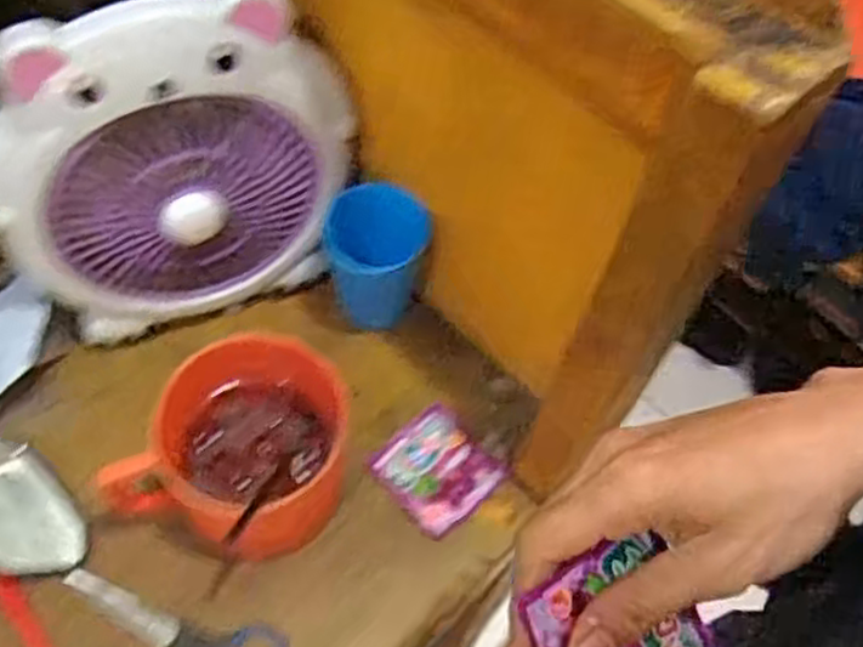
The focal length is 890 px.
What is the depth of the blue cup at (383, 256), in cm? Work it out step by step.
Edges: (376, 181), (376, 332)
True size ≈ 11.5 cm
Apparent size = 332 - 181 = 151 px
Depth = focal length * true size / apparent size = 890 * 11.5 / 151 = 67.8 cm
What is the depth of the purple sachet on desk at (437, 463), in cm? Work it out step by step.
Edges: (396, 431), (477, 510)
True size ≈ 8.2 cm
Apparent size = sqrt((477 - 396)^2 + (510 - 431)^2) = 113 px
Depth = focal length * true size / apparent size = 890 * 8.2 / 113 = 64.6 cm
